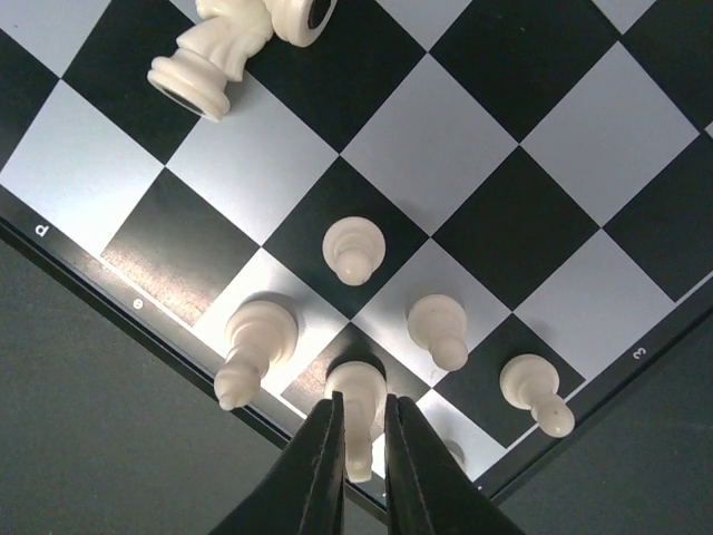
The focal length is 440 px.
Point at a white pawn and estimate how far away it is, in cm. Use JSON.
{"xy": [528, 378], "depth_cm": 11.8}
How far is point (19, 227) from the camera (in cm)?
11.6
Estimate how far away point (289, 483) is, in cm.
5.8
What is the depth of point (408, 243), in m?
0.114
